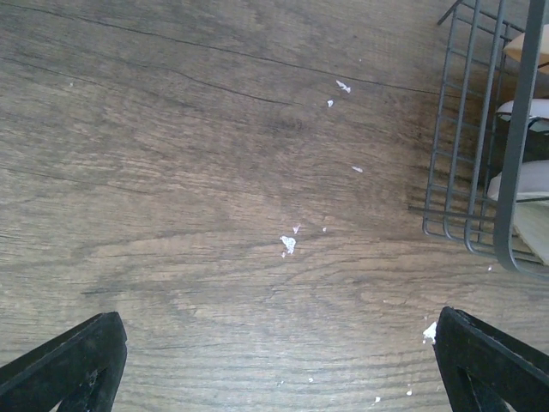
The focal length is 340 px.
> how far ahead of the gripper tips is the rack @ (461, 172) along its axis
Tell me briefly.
It's 23 centimetres.
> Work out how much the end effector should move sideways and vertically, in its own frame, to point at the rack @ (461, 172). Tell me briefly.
Shift 17 centimetres right and 3 centimetres down.
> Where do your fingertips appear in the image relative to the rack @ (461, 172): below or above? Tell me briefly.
The fingertips appear below the rack @ (461, 172) in the image.
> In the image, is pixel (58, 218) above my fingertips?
Yes.
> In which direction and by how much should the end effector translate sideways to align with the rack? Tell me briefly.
17 centimetres right, roughly.
